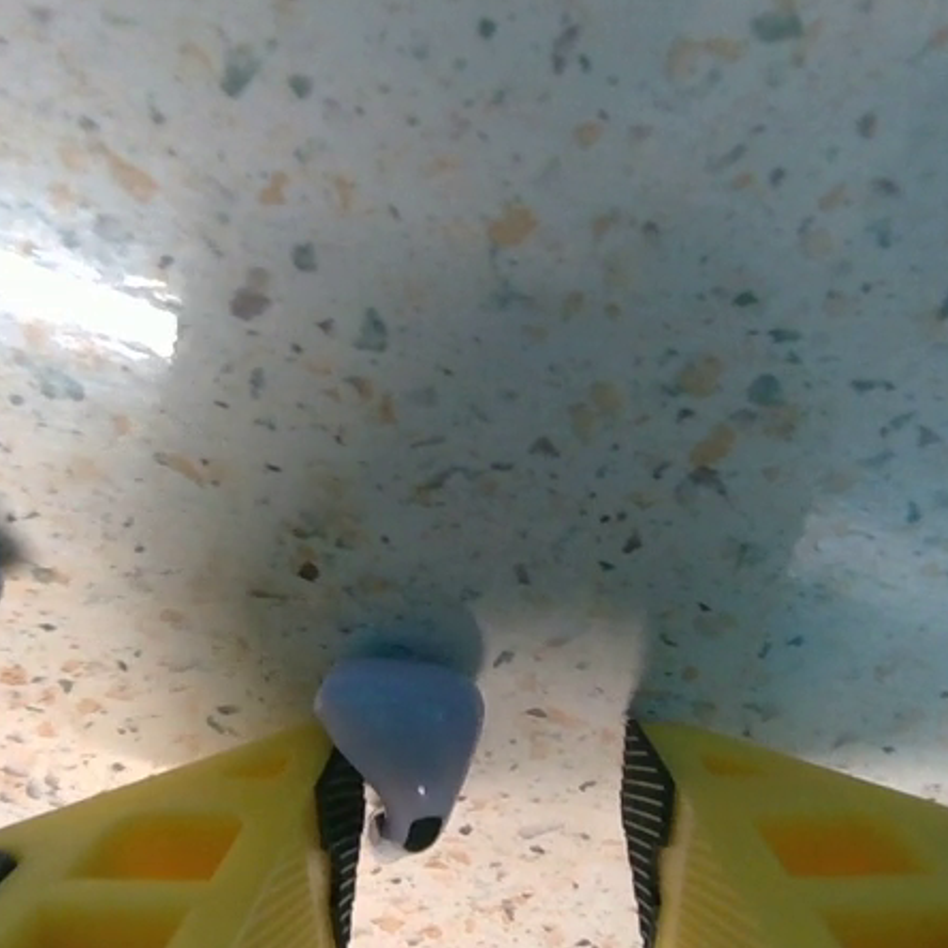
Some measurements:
What lateral correction lines the TCP up with the earbud at pixel x=398, y=716? (Unit: meters)

Left by 0.009m.

What's the range from the camera to the earbud at pixel x=398, y=716? (Unit: meters)

About 0.081m.

